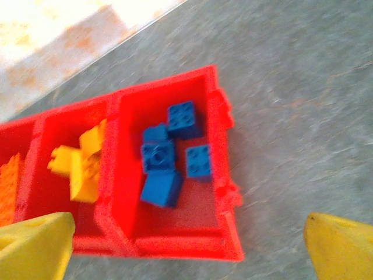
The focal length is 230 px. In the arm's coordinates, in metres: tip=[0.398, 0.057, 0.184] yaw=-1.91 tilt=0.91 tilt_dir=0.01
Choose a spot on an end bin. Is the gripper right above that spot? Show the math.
End bin: at (175, 248)
Going straight down, the gripper lands at: (254, 226)
Error right in the image ≈ -0.070 m
Error up in the image ≈ -0.019 m
Image right, in the arm's axes = (cos(yaw), sin(yaw)) = (cos(-1.91), sin(-1.91)) = (-0.333, -0.943)
Image up, in the arm's axes = (-sin(yaw), cos(yaw)) = (0.943, -0.333)
Move = error right × image right + error up × image up = -0.070 × (-0.333, -0.943) + (-0.019) × (0.943, -0.333) = (0.005, 0.072) m
Target = tip + move = (0.398, 0.057) + (0.005, 0.072) = (0.403, 0.129) m
Distance to move = √(0.005² + 0.072²) = 0.072 m
Lined up (within 0.02 m)? 0.072 ≥ 0.02, so no
